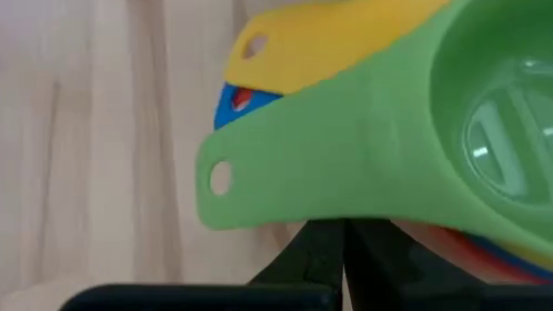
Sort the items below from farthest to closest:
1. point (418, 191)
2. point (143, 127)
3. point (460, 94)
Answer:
point (143, 127) → point (460, 94) → point (418, 191)

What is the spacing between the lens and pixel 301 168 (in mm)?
90

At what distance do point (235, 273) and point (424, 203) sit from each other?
0.318ft

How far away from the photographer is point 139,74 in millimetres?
201

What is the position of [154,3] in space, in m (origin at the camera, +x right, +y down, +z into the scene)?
(-0.071, -0.089, 0.215)

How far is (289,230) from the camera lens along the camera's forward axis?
5.80 inches

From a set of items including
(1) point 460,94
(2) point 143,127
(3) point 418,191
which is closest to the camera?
(3) point 418,191

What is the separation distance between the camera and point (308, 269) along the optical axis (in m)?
0.063

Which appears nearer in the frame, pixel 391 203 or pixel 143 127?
pixel 391 203

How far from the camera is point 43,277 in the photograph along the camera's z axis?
17.8cm

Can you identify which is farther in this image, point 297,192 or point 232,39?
point 232,39

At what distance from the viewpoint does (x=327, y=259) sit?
67mm

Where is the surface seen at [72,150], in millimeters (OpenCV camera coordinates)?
(-107, -3, 198)

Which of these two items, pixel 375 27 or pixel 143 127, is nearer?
pixel 375 27

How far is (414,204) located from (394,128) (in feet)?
0.056

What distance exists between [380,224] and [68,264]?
0.157m

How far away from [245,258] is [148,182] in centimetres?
6.2

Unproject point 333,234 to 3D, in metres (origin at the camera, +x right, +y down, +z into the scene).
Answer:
(0.013, 0.017, 0.078)

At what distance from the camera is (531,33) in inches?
3.48

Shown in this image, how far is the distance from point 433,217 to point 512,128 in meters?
0.046

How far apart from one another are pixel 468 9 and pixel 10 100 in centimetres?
25.1

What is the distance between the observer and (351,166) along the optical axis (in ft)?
0.270

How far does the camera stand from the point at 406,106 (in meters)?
0.077
